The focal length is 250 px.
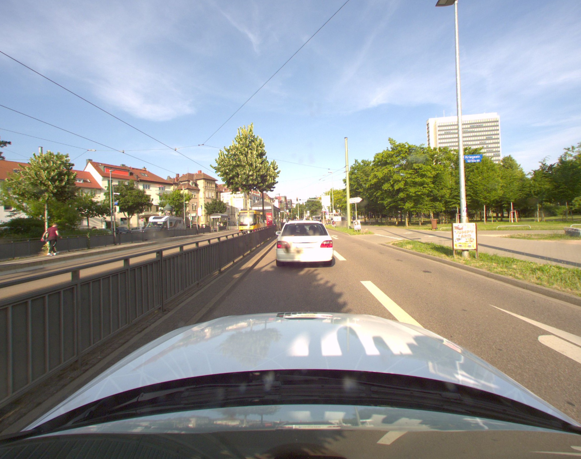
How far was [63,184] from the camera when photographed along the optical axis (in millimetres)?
13406

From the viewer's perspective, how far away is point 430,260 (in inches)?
331

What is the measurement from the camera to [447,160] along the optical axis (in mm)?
26334

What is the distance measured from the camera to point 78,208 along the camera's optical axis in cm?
3265

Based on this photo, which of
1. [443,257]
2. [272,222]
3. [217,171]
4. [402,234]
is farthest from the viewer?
[272,222]

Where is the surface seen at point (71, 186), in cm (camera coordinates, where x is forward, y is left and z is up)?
(1430, 1253, 245)

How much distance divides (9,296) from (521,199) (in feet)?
140

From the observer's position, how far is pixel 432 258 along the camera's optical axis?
859cm

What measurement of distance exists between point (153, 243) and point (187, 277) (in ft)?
55.1

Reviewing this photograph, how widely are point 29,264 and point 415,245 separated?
16.7 metres

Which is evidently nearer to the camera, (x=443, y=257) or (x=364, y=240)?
(x=443, y=257)

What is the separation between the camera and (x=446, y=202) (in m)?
31.1

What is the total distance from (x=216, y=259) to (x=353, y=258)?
4954mm

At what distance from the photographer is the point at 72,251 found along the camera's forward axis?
50.9ft

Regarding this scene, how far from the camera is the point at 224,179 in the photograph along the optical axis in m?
12.6

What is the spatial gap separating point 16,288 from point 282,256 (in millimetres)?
7609

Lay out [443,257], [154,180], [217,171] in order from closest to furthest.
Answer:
[443,257] → [217,171] → [154,180]

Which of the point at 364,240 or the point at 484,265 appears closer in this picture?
the point at 484,265

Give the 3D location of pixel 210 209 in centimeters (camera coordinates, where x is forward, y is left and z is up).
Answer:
(7300, 2325, 591)

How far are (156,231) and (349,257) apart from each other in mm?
21653

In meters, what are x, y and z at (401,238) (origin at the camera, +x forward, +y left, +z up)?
(16.12, -7.15, -0.53)

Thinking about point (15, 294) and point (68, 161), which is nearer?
point (15, 294)

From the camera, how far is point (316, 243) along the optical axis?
706 cm
